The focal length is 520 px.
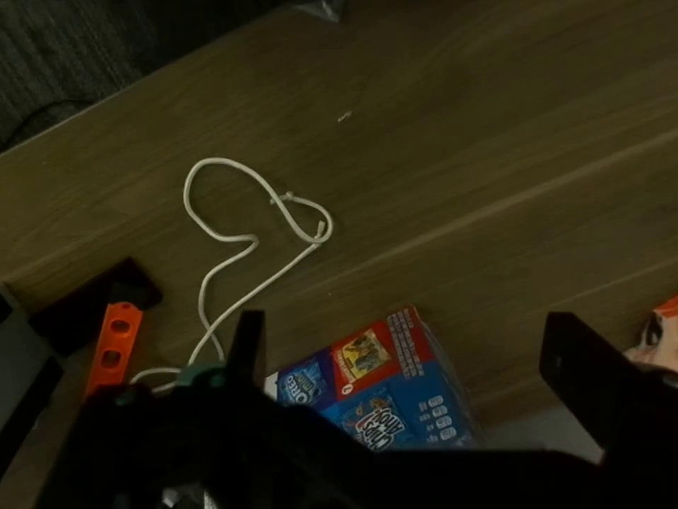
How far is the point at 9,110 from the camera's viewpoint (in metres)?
1.204

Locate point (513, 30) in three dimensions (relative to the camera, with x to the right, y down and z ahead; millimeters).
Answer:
(168, -217, 514)

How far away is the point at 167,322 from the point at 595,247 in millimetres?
524

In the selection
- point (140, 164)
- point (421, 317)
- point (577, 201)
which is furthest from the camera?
point (421, 317)

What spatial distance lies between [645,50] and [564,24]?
0.289 ft

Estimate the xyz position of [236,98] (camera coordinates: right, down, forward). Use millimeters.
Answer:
(-105, -158, 521)

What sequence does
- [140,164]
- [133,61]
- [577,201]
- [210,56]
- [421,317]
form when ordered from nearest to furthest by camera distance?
[210,56]
[140,164]
[577,201]
[421,317]
[133,61]

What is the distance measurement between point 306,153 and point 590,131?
11.86 inches

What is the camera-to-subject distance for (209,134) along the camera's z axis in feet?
1.754

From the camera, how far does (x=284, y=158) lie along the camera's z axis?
1.809 feet

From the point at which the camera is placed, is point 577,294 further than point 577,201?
Yes

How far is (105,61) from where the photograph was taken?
1172mm

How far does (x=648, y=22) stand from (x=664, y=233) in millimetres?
240

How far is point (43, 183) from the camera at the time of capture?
0.546 metres

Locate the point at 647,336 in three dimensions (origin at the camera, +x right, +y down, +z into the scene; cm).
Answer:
(39.3, 10.6, 68.7)

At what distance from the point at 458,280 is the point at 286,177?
244mm

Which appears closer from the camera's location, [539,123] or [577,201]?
[539,123]

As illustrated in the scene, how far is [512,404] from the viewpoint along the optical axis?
0.738m

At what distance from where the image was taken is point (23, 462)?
719 millimetres

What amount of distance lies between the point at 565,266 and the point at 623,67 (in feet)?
0.740

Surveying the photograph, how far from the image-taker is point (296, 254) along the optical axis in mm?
605

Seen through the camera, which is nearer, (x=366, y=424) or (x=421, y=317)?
(x=366, y=424)

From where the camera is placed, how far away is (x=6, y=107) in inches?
47.25
